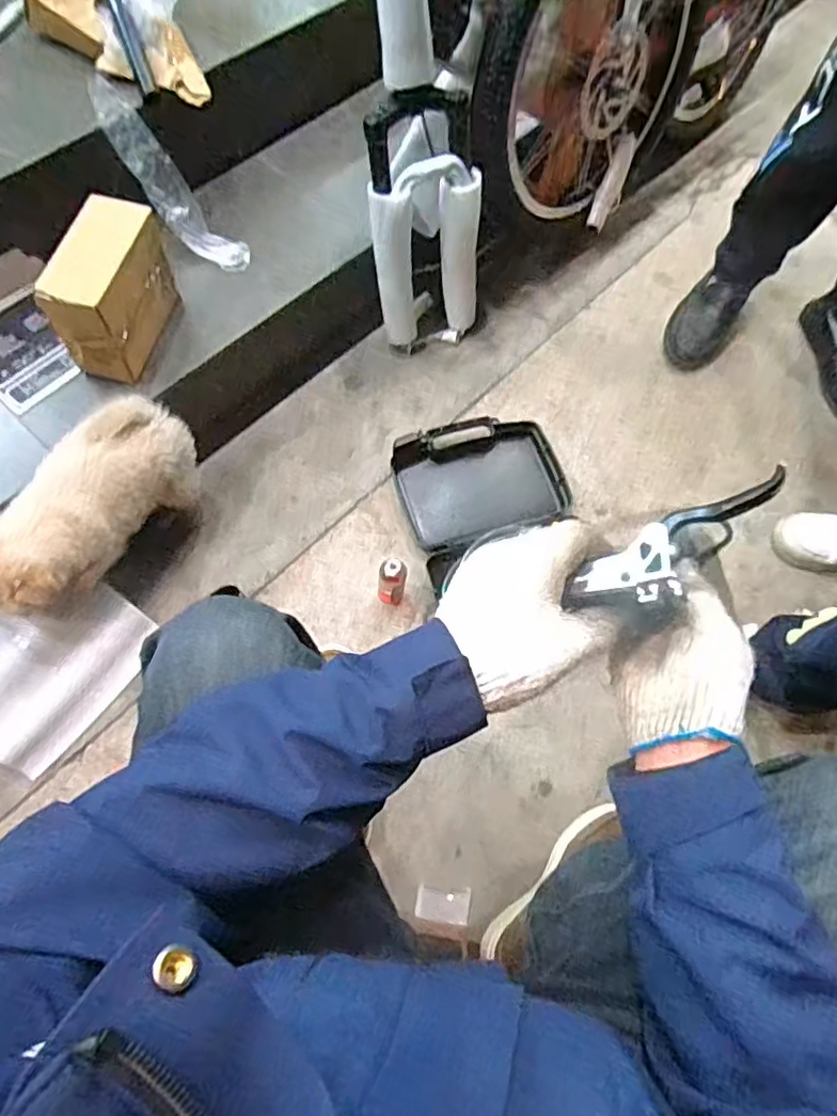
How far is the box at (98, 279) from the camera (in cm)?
85.5
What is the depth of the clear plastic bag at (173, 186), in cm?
93.0
